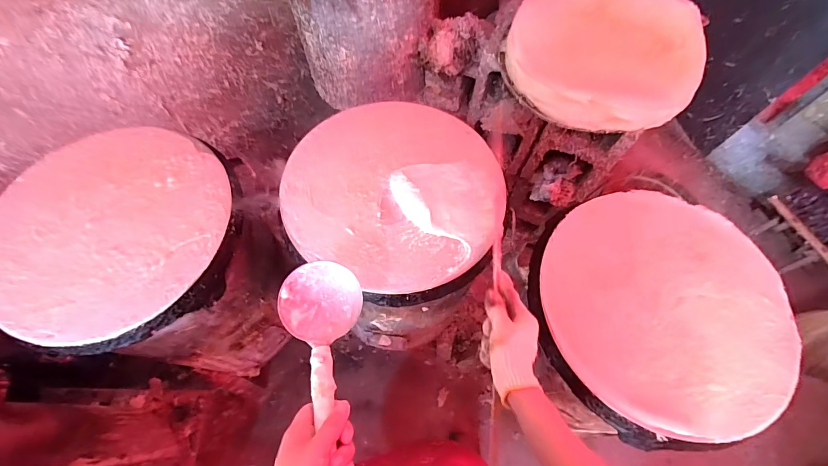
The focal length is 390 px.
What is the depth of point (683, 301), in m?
0.574
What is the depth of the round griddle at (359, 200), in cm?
65.2
